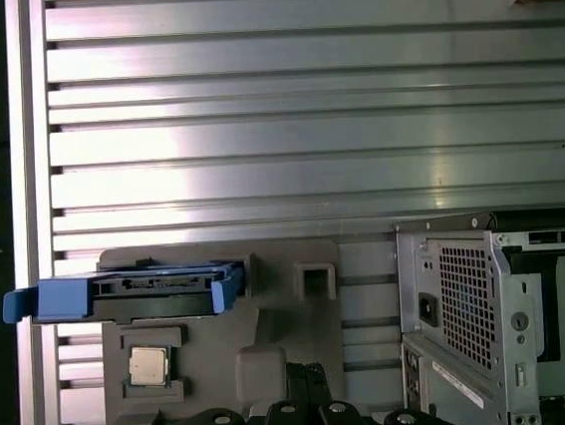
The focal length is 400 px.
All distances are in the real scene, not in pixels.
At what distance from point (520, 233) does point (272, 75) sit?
0.861 ft

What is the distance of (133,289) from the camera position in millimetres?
211

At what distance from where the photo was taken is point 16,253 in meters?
0.362

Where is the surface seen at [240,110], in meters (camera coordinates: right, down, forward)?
(-0.040, -0.097, 0.376)

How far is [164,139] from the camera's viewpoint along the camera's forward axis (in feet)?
1.224

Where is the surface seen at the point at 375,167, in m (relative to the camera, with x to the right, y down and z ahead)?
(0.088, -0.043, 0.376)

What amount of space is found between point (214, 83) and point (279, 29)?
8.1cm

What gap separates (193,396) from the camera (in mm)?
352

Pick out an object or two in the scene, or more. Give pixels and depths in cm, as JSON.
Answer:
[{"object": "disk", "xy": [153, 290], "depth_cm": 21.1}]

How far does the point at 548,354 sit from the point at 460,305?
0.074 metres

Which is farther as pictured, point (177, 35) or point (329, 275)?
point (177, 35)

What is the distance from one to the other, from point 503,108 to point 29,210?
464mm

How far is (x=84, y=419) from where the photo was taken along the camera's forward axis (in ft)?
1.161

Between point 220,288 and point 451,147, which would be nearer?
point 220,288

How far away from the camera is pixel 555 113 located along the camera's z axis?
384 millimetres

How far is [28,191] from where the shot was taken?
36.8 cm

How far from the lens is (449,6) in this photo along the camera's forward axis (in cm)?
38.6
